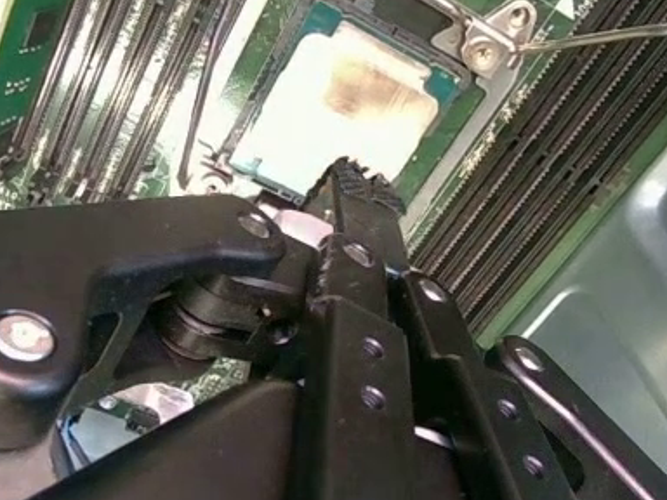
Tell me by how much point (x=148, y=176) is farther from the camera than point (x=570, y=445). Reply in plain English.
Just about 9.5 centimeters.
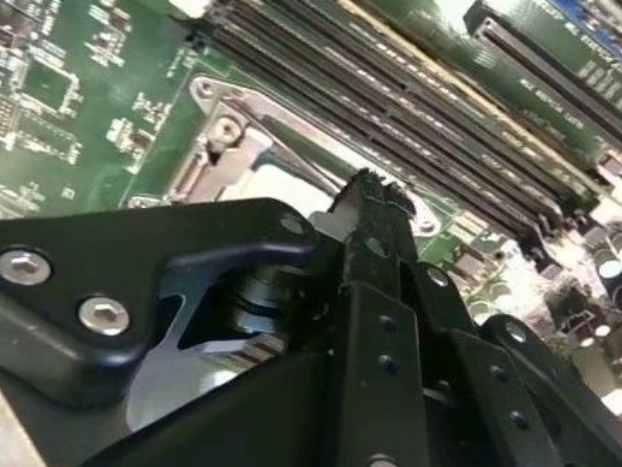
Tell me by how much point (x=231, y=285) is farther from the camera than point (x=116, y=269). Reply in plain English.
Just about 2.6 centimeters.
